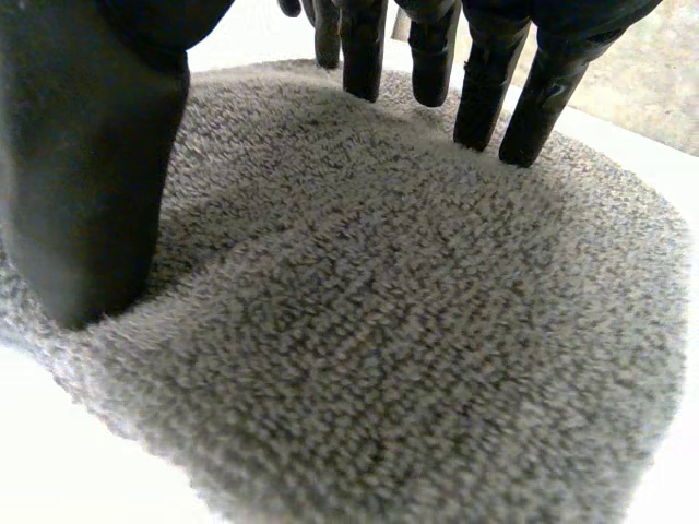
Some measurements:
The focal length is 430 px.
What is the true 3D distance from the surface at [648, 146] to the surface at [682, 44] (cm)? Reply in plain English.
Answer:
The Euclidean distance from the surface at [648, 146] to the surface at [682, 44] measures 13.7 cm.
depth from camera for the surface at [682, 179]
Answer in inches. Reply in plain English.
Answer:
Relative to the camera, the surface at [682, 179] sits at a depth of 17.0 in.
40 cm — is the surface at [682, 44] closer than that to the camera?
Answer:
no
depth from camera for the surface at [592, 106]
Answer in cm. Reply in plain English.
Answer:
Seen from the camera, the surface at [592, 106] lies at a depth of 63.2 cm.
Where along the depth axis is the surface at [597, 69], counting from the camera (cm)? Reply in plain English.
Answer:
The distance between the lens and the surface at [597, 69] is 61.5 cm.
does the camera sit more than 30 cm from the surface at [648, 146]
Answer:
yes
